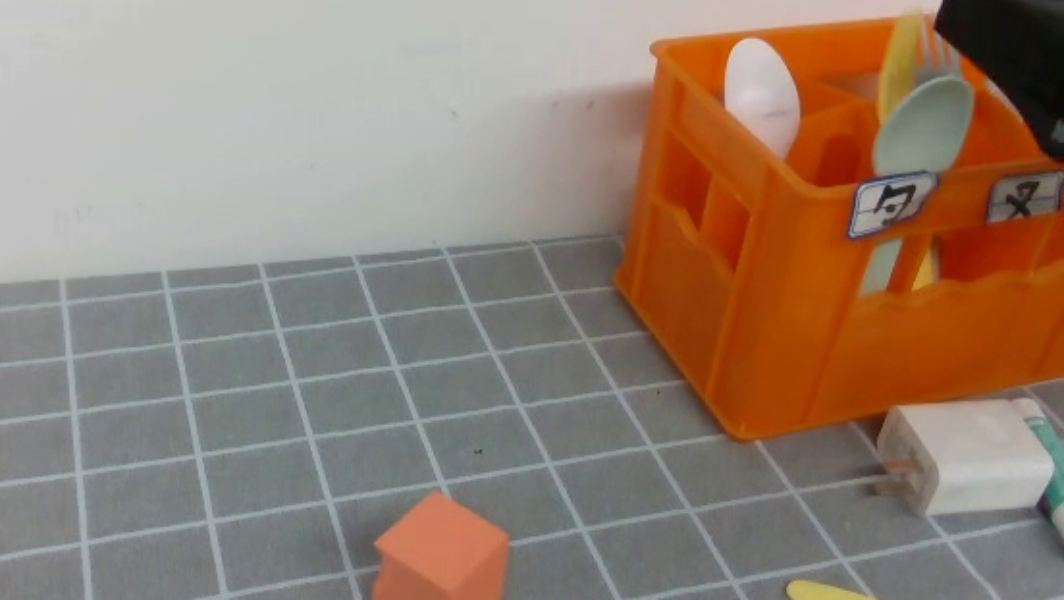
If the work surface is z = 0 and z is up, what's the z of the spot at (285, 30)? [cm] 13.0 cm
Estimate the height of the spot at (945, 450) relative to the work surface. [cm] 3.0 cm
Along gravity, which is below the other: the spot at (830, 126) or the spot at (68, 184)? the spot at (68, 184)
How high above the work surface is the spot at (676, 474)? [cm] 0.0 cm
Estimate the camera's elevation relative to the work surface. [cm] 36.0 cm
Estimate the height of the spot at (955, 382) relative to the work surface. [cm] 1.7 cm
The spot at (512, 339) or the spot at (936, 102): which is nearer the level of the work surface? the spot at (512, 339)
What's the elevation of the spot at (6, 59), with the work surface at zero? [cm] 12.1 cm
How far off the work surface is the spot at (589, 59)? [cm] 10.8 cm
